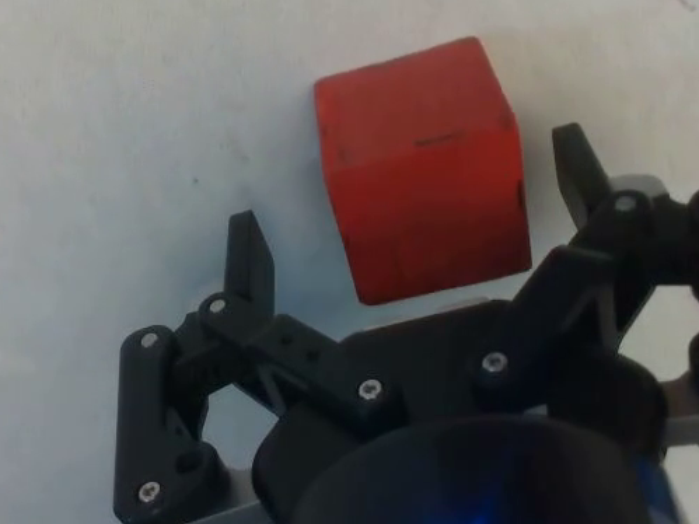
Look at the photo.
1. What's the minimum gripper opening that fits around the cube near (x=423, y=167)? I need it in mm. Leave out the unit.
48
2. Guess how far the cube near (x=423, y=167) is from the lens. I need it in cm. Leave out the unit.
21.1
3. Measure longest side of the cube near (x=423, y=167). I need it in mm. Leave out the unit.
67
